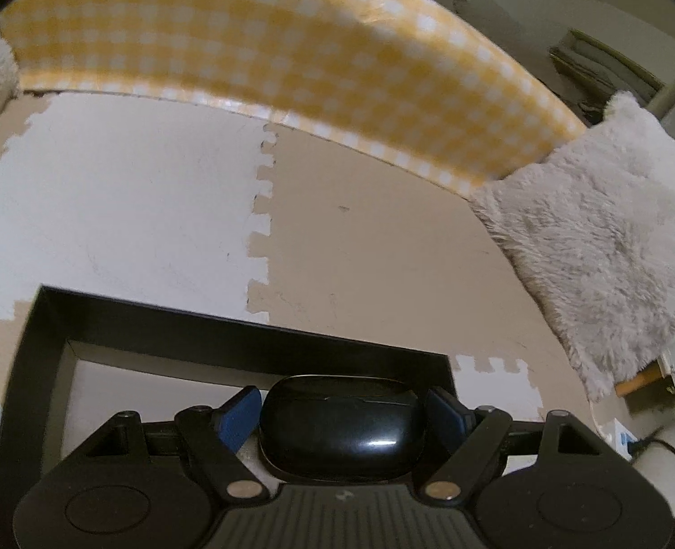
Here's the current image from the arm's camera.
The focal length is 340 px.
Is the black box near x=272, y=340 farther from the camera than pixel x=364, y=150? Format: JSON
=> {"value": false}
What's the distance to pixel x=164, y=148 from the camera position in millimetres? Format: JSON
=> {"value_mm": 268}
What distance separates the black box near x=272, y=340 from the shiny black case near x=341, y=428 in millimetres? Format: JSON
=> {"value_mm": 48}
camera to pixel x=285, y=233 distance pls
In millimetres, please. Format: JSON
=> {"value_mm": 267}
